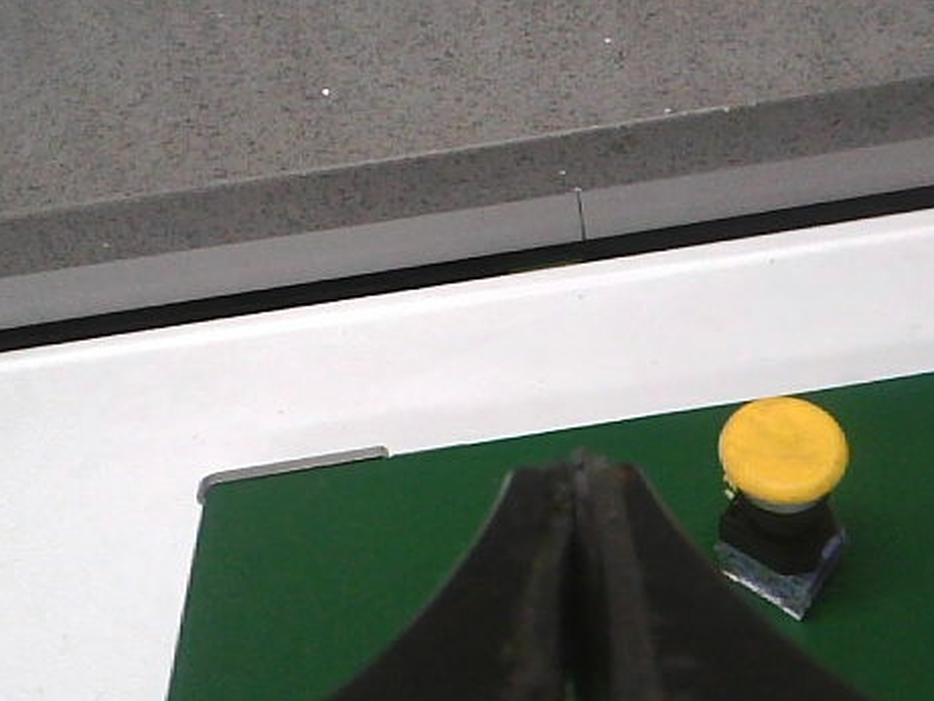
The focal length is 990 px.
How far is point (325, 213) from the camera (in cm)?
52.5
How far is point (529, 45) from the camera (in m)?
0.565
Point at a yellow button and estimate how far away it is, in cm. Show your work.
Position in the image: (783, 450)
Edge pixels: (720, 450), (847, 450)
Apparent span = 847 - 720 = 127 px
True span ≈ 3.6 cm
Distance from the camera = focal length × true span / apparent span = 990 × 3.6 / 127 = 28.1 cm
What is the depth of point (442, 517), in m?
0.388
